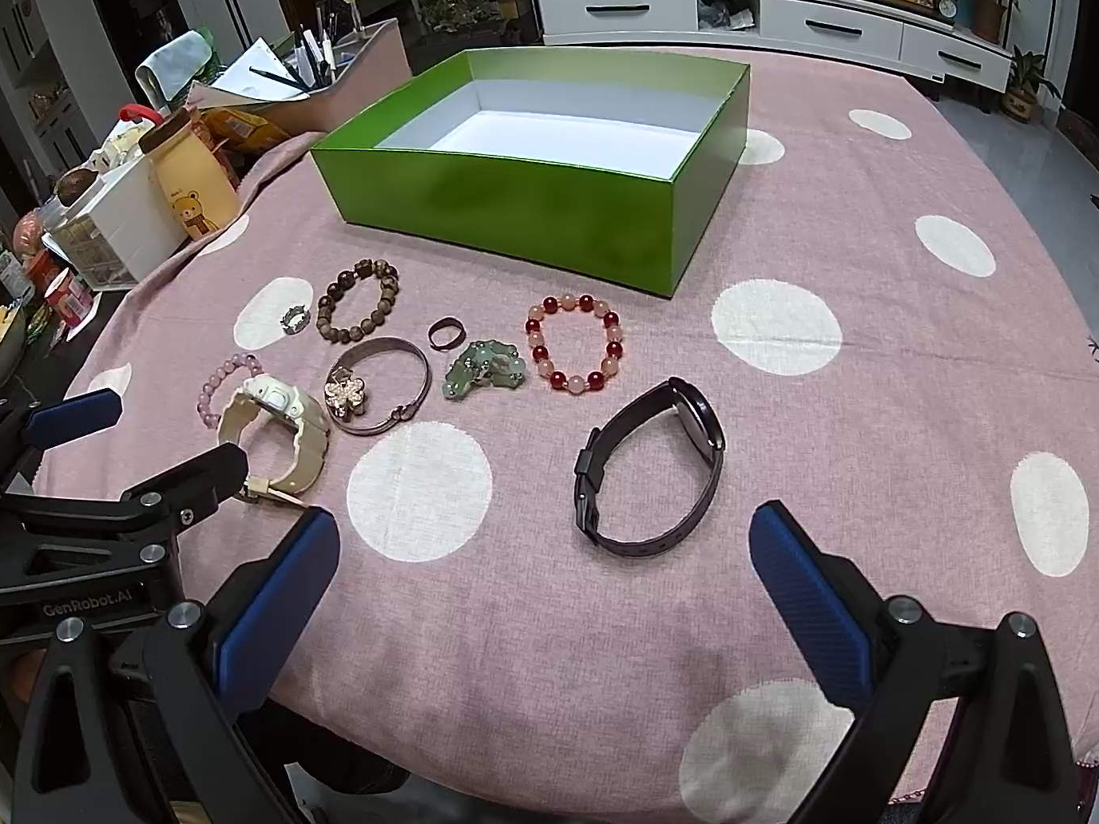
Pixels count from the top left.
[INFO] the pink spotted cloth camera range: 190 mm
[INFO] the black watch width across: 66 mm
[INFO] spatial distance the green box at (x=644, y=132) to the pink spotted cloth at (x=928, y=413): 312 mm
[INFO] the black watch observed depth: 199 mm
